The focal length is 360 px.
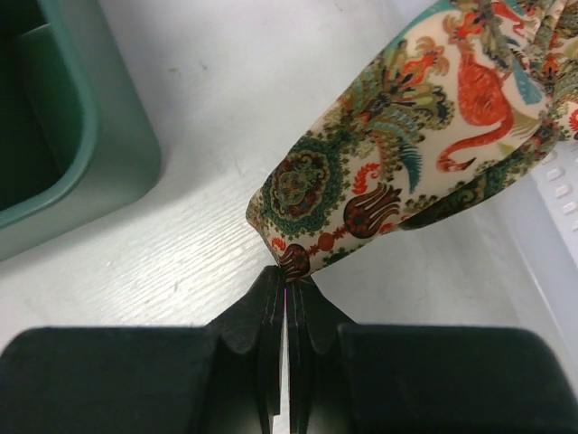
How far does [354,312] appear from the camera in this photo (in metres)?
0.188

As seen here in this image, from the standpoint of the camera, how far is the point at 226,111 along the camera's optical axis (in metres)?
0.193

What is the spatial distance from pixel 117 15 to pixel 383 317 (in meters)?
0.220

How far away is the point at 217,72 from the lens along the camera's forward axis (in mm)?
194

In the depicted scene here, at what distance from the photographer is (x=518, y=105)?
0.080 m

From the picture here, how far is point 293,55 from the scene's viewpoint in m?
0.193

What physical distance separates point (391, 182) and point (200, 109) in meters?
0.134

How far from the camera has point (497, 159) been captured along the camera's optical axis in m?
0.084

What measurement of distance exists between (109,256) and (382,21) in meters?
0.196

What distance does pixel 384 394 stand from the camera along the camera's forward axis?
0.092 feet

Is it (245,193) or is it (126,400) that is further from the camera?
(245,193)

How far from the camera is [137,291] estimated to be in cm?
19.1

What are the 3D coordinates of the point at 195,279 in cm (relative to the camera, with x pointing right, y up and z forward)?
(-4.9, -3.4, 19.0)

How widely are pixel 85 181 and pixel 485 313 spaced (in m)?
0.195

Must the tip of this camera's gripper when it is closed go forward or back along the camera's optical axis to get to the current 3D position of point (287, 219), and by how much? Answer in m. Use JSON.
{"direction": "back", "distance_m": 0.034}

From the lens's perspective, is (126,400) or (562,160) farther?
(562,160)

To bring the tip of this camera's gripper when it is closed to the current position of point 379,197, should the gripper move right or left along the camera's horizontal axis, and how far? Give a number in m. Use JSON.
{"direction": "right", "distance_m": 0.028}

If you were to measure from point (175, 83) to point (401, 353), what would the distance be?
0.197 meters

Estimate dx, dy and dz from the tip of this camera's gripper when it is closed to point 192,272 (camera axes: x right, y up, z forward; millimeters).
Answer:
(-48, -12, 41)

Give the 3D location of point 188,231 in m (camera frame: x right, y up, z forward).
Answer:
(-0.053, -0.009, 0.191)

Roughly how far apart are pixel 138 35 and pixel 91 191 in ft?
0.366

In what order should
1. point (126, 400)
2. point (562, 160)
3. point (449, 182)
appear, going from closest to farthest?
point (126, 400), point (449, 182), point (562, 160)

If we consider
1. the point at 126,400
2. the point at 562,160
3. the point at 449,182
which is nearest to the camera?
the point at 126,400

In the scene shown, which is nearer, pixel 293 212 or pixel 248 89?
pixel 293 212

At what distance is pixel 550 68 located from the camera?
0.506 ft

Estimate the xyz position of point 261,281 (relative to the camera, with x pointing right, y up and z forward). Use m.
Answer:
(-0.009, -0.022, 0.119)

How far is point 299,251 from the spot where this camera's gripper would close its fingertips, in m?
0.036
